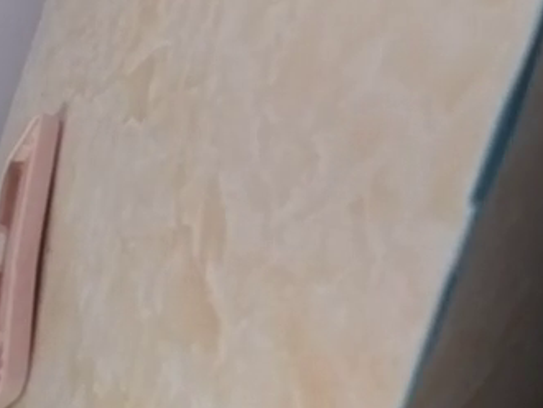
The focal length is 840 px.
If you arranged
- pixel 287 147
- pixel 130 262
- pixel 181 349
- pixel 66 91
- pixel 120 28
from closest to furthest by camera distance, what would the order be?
pixel 287 147
pixel 181 349
pixel 130 262
pixel 120 28
pixel 66 91

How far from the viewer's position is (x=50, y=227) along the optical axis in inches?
15.72

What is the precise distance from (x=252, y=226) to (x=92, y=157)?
17.3cm

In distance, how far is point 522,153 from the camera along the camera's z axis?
11.9 centimetres

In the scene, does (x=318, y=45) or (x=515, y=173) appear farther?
(x=318, y=45)

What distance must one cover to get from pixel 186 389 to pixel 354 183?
0.264ft

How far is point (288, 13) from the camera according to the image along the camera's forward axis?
21.4 centimetres

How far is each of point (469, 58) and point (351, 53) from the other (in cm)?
4.2

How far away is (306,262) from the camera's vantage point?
17.5 centimetres

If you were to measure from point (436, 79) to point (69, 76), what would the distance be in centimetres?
33.8

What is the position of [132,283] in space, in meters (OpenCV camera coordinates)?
(-0.045, 0.026, 0.271)

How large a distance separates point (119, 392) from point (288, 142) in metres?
0.11

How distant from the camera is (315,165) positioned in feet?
0.59

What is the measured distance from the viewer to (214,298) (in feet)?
0.69

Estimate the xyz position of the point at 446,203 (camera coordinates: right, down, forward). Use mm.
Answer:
(29, 0, 138)

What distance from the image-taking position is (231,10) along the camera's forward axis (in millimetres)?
251

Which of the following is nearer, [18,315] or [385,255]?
[385,255]

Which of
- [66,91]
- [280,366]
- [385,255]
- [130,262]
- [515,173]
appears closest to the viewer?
[515,173]

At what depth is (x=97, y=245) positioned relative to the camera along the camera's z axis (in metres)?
0.32

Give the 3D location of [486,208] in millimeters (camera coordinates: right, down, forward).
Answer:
(33, 1, 126)

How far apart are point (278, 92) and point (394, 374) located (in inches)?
3.53

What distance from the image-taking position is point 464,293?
0.12m

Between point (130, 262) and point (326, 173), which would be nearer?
point (326, 173)
